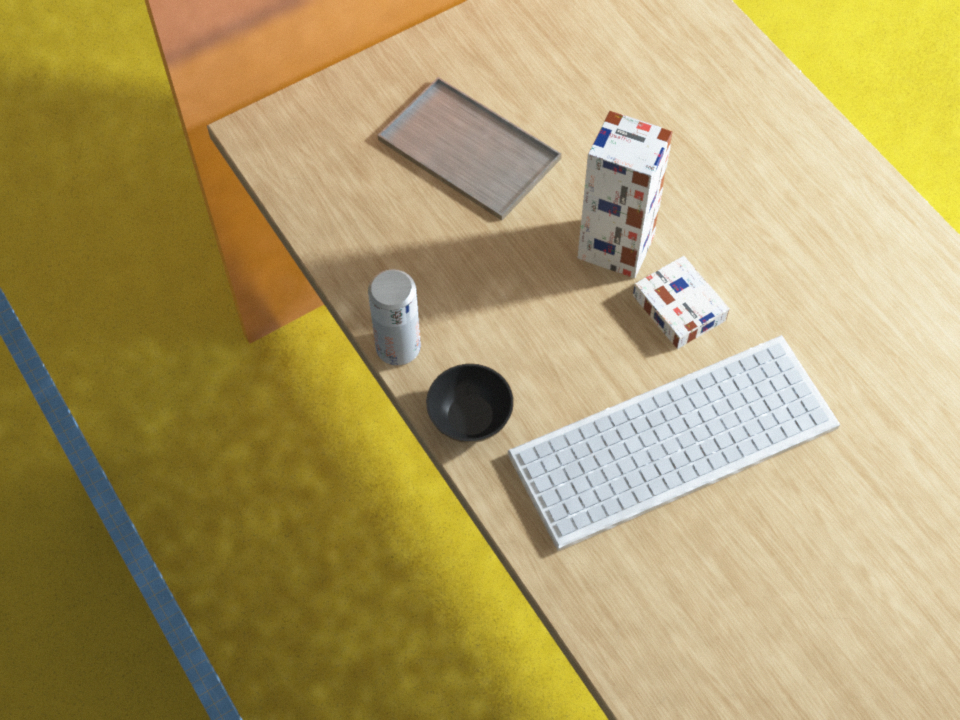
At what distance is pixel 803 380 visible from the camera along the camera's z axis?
5.418 feet

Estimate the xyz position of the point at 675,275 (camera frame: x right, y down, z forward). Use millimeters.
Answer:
(234, -101, 1706)

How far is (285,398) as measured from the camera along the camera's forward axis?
2.41 meters

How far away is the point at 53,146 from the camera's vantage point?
2.67 meters

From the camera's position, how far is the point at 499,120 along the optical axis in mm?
1854

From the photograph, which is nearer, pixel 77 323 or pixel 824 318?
pixel 824 318

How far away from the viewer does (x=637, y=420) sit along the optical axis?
1.62 m

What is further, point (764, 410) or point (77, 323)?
point (77, 323)

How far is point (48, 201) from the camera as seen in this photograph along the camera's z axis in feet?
8.57

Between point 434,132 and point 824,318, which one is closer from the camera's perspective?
point 824,318

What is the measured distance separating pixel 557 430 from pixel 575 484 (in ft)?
0.23

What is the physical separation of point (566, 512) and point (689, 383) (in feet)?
0.71

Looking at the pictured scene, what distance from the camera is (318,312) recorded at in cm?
249.4

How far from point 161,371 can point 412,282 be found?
3.228 feet

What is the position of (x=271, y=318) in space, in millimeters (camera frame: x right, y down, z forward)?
(-357, -71, 2440)

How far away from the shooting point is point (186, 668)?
46.28 inches

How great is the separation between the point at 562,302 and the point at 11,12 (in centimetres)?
164.5
